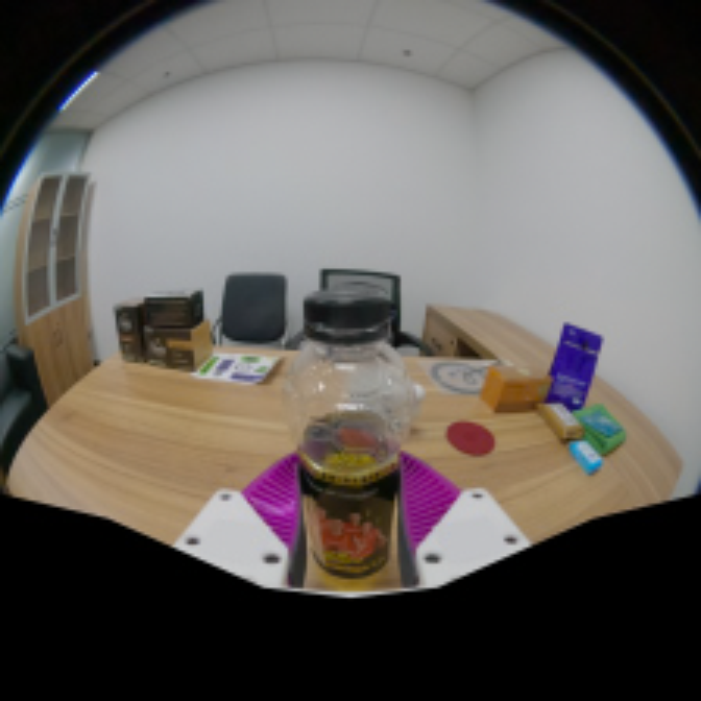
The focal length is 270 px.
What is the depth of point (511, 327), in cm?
122.0
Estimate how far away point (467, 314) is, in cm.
134.8
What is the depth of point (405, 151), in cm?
145.0
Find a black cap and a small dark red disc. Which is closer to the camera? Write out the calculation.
Black cap: at (339, 314), depth: about 9.4 cm
Small dark red disc: at (474, 439), depth: about 40.6 cm
Comparison: 9.4 < 40.6
Closer to the camera: black cap
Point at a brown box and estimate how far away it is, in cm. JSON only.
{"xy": [505, 389], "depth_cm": 46.3}
